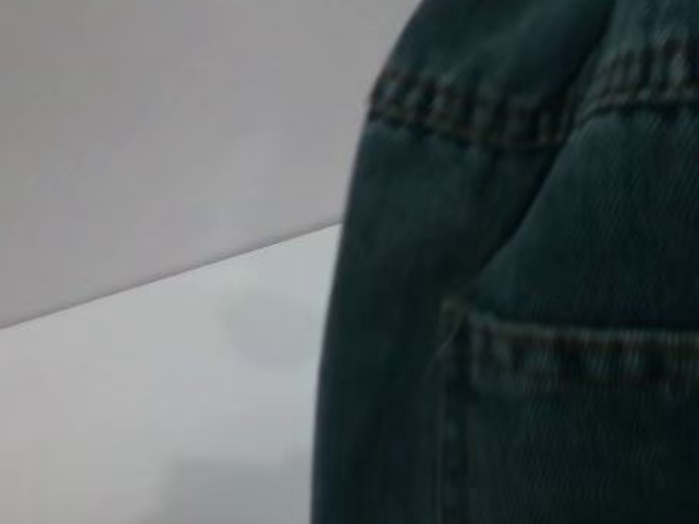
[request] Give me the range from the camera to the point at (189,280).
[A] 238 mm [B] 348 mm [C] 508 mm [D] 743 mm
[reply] C
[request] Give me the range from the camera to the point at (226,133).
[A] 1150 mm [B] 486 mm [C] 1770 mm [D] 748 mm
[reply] B
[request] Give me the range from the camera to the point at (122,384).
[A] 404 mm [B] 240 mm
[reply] A
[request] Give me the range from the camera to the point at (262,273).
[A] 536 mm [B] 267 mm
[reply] A
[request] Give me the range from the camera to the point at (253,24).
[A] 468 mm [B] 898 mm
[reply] A
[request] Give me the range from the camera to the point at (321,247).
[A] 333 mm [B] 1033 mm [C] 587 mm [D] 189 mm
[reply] C
